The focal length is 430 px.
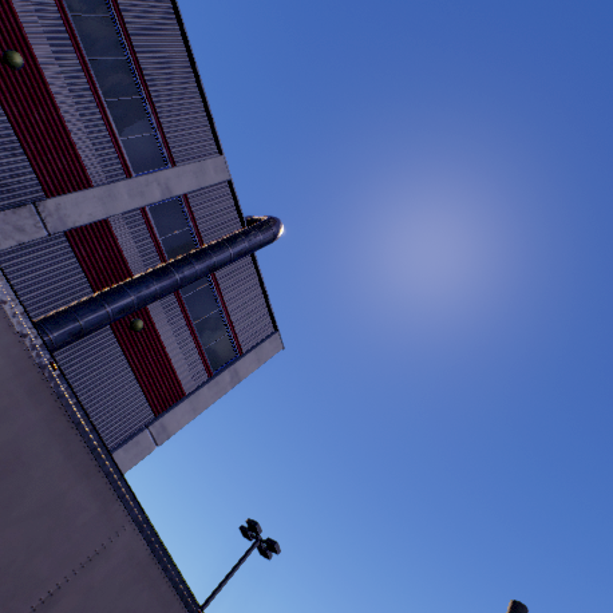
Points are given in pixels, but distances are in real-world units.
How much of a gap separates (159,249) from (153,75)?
593 cm

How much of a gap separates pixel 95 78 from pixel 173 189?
3.85 m

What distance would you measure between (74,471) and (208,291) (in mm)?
11903

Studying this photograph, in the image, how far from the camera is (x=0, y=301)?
568 centimetres

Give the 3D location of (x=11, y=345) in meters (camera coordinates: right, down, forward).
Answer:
(-3.90, 0.55, 5.76)

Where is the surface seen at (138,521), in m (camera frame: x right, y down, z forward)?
(-2.83, 3.60, 7.00)

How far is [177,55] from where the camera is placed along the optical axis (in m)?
16.4

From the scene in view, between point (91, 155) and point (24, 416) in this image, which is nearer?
point (24, 416)

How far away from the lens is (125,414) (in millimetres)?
14936

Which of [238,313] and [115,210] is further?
[238,313]

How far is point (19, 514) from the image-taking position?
5.74 metres

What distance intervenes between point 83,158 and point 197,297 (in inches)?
237

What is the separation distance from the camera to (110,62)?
14.7 m

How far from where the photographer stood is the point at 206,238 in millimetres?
17545

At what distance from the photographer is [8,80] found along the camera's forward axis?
12401 millimetres

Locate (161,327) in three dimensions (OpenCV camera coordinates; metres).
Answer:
(-5.43, 0.83, 16.00)

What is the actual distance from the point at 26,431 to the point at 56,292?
8.59m

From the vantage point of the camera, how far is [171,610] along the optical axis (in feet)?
24.4

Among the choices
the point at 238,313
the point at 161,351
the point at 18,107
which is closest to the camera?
the point at 18,107

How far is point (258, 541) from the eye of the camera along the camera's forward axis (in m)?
19.9

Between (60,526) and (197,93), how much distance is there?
15.7 meters

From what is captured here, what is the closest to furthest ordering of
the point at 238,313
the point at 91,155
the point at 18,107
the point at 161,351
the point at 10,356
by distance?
the point at 10,356, the point at 18,107, the point at 91,155, the point at 161,351, the point at 238,313

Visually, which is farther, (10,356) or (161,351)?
(161,351)
